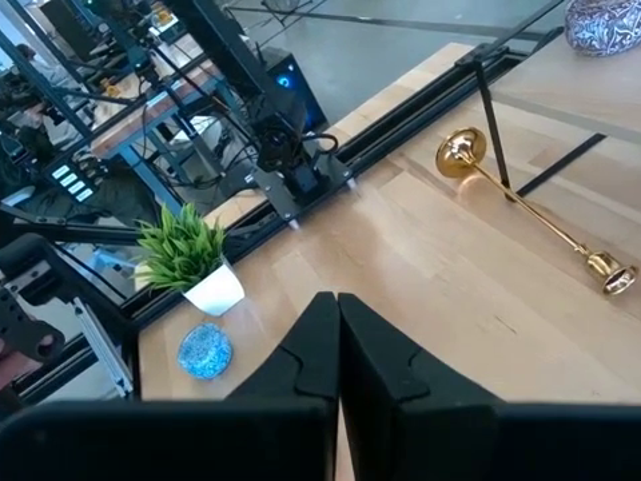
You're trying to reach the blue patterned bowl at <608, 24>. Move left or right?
Right.
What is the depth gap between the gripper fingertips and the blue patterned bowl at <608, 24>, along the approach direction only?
26.7 cm.
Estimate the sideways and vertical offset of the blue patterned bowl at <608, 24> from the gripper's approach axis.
22.4 cm right and 9.2 cm up.
